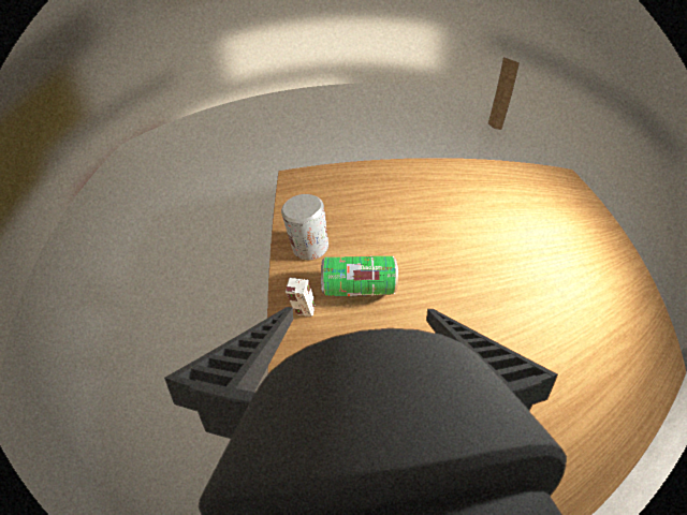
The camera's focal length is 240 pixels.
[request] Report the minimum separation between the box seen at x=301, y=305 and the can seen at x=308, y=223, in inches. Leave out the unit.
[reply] 3.5
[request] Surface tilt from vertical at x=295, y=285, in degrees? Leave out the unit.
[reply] 90
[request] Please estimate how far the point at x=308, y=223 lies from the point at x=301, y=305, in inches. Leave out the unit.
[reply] 5.2
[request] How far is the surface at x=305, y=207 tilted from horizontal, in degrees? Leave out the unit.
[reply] 0
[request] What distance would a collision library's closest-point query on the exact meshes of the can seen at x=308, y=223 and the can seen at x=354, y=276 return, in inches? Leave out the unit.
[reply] 1.3
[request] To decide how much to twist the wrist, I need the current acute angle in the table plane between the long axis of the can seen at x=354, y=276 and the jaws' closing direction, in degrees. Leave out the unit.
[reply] 1
